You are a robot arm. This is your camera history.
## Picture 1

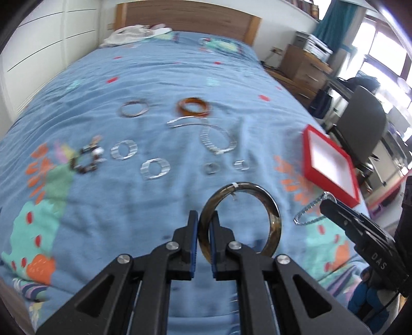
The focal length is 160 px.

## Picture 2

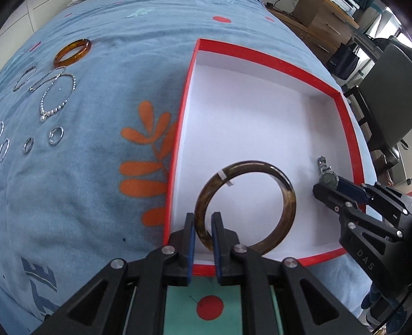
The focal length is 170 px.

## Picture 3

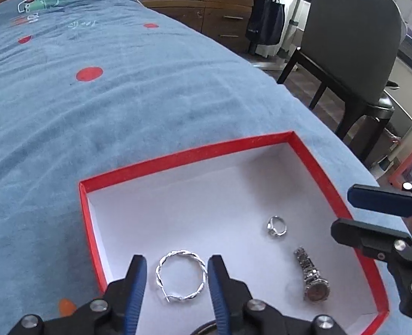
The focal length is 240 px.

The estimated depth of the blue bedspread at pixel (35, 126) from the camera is 227 mm.
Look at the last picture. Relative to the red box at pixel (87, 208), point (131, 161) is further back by 70 mm.
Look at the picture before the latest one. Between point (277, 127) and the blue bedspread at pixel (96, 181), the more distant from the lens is point (277, 127).
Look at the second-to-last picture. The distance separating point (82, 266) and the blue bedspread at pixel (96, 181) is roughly 74 mm.
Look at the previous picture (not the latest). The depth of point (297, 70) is 155 mm.
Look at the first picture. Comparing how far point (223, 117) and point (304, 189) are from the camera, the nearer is point (304, 189).
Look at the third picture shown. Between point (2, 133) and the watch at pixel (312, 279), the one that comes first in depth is the watch at pixel (312, 279).
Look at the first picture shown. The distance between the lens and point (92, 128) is 264 mm.
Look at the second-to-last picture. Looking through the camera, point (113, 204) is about 111 mm away.
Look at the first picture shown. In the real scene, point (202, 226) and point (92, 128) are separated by 309 mm, point to point.
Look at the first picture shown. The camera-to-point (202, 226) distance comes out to 111 mm.
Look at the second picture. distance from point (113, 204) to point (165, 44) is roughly 221 mm
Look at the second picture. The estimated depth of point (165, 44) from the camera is 188 mm.
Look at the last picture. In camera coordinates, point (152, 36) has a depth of 461 mm.
